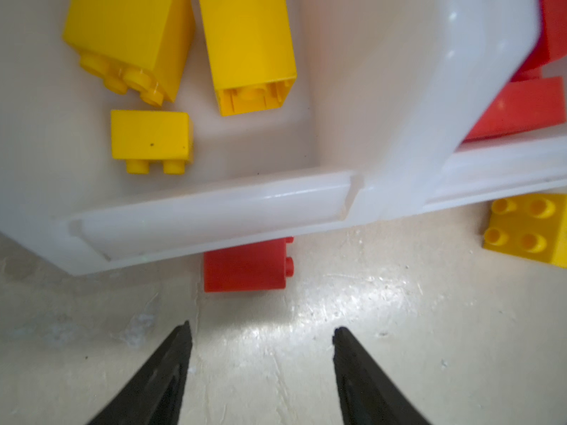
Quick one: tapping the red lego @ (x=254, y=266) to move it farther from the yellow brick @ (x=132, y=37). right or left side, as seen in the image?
Left

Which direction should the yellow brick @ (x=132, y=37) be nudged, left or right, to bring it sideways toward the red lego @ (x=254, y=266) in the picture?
Right

